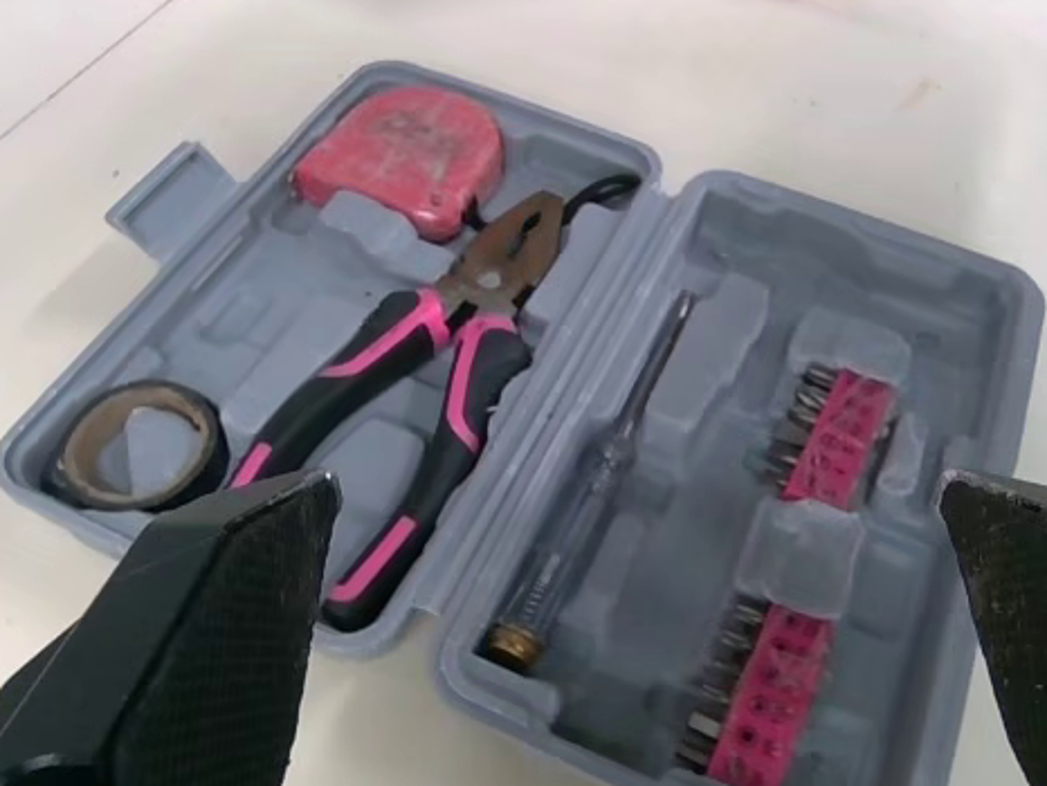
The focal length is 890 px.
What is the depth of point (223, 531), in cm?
7.5
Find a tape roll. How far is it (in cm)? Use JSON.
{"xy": [77, 479], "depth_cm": 23.5}
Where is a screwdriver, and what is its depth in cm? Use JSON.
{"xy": [571, 533], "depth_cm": 23.6}
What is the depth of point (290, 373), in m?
0.258
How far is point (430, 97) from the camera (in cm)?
31.2
